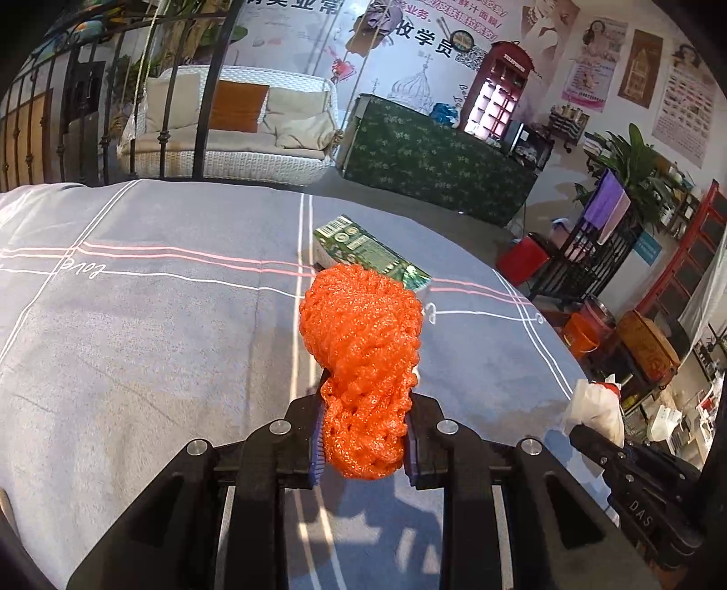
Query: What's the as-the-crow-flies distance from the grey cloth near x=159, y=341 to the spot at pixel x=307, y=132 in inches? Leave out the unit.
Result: 53
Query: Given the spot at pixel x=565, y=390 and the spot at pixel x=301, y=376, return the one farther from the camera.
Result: spot at pixel x=565, y=390
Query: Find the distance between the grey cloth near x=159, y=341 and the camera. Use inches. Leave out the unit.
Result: 7
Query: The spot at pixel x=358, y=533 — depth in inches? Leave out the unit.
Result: 5
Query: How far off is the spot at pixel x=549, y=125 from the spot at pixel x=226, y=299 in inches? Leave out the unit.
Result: 125
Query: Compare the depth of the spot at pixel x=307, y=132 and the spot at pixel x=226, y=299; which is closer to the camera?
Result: spot at pixel x=226, y=299
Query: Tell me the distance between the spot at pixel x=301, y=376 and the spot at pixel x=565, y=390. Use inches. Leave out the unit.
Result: 12
